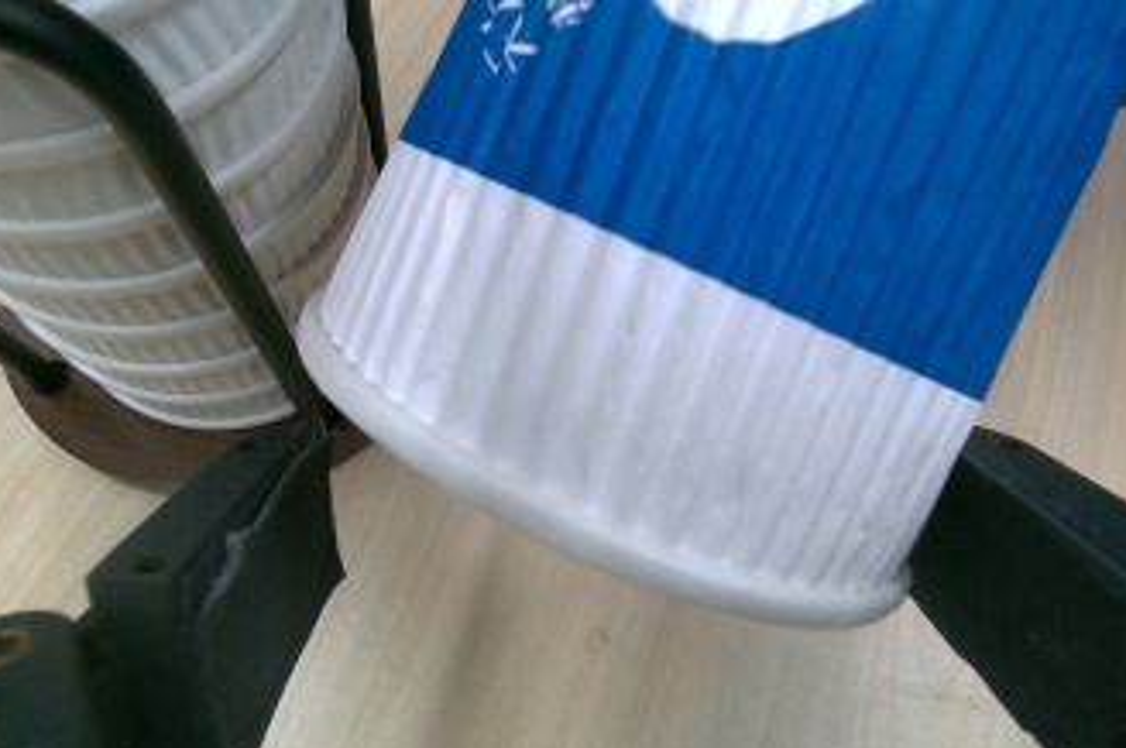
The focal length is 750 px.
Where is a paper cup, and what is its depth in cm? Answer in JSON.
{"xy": [667, 313], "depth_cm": 6.4}
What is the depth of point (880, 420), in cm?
6.9
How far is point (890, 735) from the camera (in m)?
0.172
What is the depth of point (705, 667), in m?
0.175
